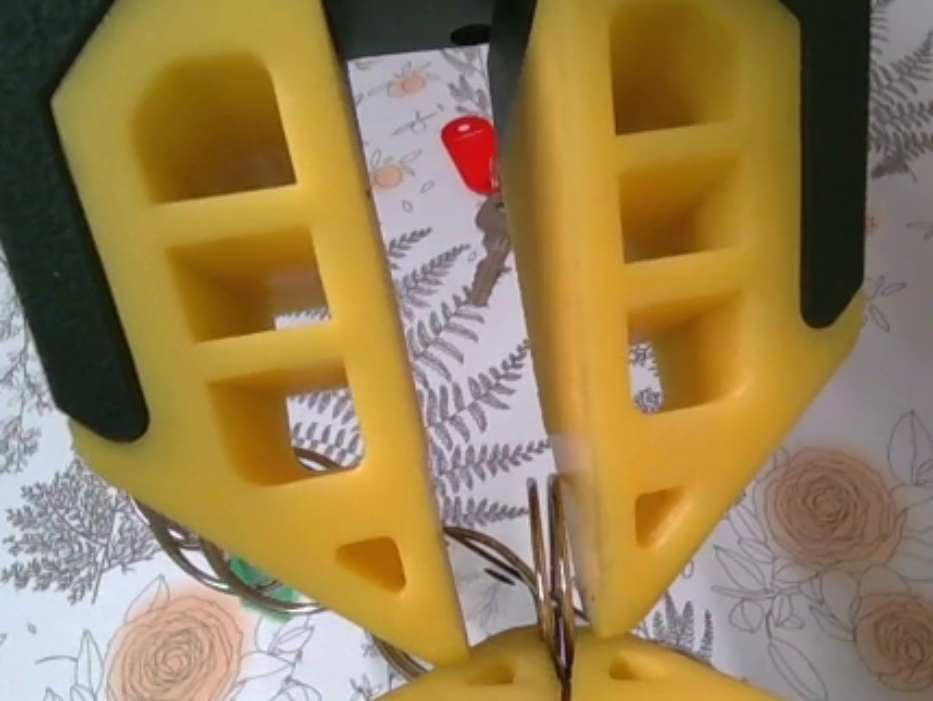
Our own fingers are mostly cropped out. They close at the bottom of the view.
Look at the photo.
1. By how much, and which way, is the red key off to the side of the gripper? A rough figure will do.
Left 3 centimeters.
2. What is the projected distance from the fingertips to the red key along the approach direction? A rough figure will do.
28 centimeters.
